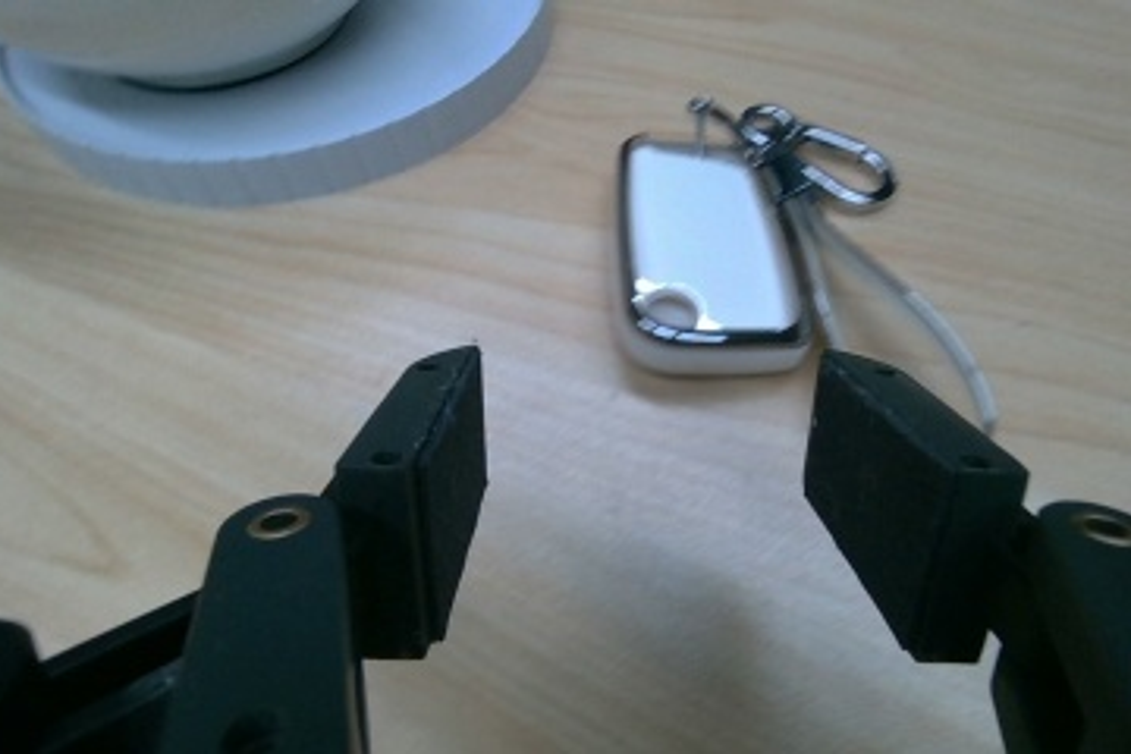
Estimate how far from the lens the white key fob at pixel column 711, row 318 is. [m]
I'd estimate 0.145 m.
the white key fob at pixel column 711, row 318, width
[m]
Around 0.039 m, I'd say.
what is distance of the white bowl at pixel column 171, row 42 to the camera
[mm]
It's 155 mm away.
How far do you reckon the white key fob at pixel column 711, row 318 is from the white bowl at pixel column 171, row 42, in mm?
The distance is about 138 mm.
